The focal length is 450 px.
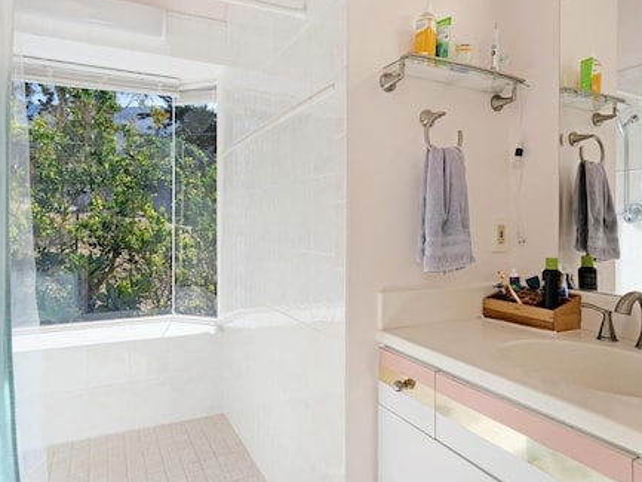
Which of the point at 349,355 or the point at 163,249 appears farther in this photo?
the point at 163,249

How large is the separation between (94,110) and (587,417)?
3.12 metres

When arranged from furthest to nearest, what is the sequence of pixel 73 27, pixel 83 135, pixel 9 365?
pixel 83 135, pixel 73 27, pixel 9 365

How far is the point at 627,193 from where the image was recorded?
1332 mm

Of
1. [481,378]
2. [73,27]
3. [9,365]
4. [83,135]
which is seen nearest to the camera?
[481,378]

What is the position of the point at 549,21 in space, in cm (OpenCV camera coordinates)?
(78, -74, 153)

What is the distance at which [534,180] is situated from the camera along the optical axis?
5.14ft

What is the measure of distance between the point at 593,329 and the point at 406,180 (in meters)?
0.75

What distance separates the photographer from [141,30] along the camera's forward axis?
2.53 metres

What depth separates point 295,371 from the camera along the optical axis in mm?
1774

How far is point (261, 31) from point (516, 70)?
1191mm

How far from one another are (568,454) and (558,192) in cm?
94

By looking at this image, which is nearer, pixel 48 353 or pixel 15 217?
pixel 15 217

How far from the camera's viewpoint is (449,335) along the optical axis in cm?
131

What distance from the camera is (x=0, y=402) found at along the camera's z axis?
1.23 m

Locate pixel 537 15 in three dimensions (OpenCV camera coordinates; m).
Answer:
(0.76, -0.78, 1.57)

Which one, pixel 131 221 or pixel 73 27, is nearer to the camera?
pixel 73 27

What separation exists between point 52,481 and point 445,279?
2.11 meters

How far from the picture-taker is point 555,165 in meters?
1.50

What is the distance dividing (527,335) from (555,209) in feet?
1.52

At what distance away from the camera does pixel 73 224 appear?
2.89m

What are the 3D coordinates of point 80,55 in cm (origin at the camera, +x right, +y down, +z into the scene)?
(-139, -107, 263)

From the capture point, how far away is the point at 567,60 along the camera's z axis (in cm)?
148
